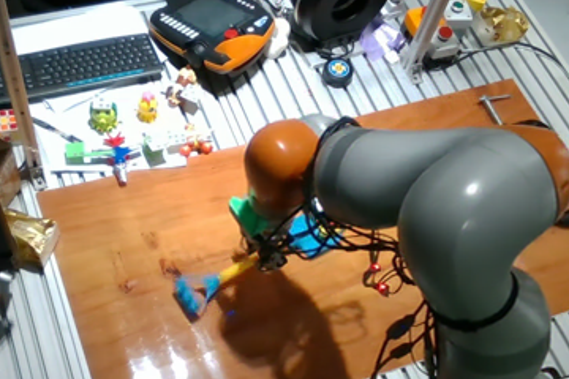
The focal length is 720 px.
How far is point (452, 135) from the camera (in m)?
0.863
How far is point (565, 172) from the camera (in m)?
0.772
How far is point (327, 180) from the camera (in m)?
0.948
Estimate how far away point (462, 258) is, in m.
0.746
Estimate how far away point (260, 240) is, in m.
1.319
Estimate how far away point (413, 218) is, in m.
0.769
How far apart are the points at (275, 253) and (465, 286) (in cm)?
61.7
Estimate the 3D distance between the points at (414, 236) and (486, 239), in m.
0.072
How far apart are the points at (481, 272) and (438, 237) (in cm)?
6.3
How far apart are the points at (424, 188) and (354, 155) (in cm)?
16.2
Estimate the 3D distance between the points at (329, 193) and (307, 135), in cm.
16.8
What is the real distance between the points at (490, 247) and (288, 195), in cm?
40.7
